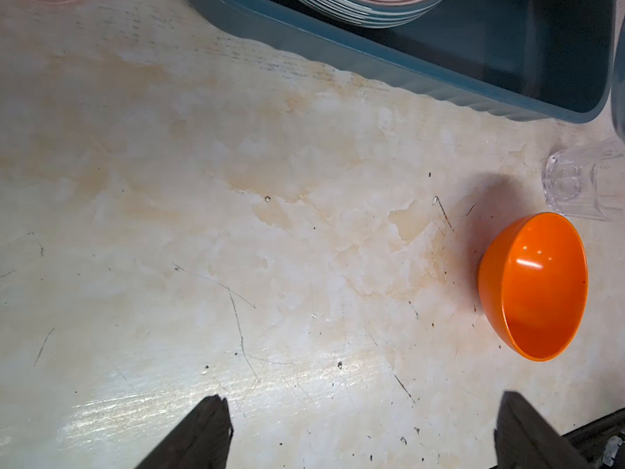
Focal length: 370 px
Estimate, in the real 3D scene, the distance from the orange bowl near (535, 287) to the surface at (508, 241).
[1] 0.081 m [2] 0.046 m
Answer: 1
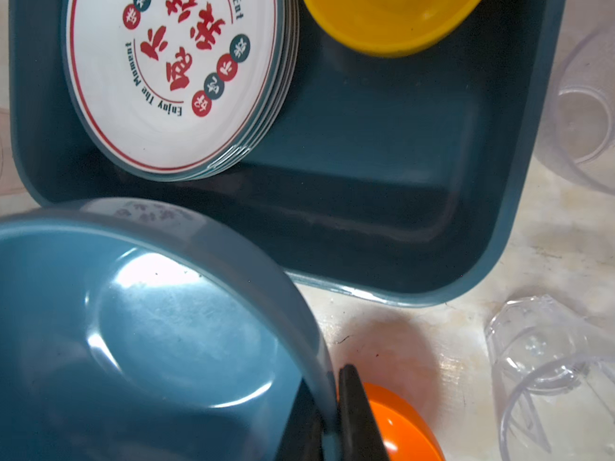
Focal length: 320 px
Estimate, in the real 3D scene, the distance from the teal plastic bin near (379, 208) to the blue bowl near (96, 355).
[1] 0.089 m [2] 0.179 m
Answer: 2
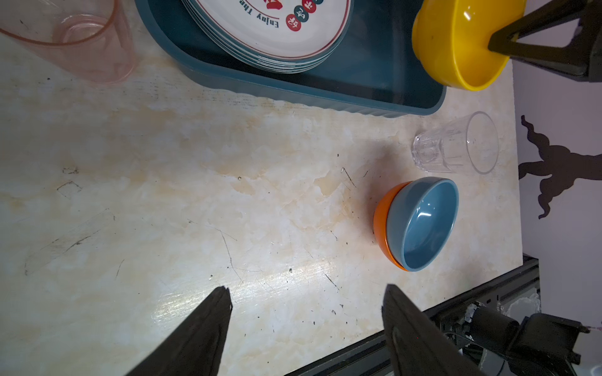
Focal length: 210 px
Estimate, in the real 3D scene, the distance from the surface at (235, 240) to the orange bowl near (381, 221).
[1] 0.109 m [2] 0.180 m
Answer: 2
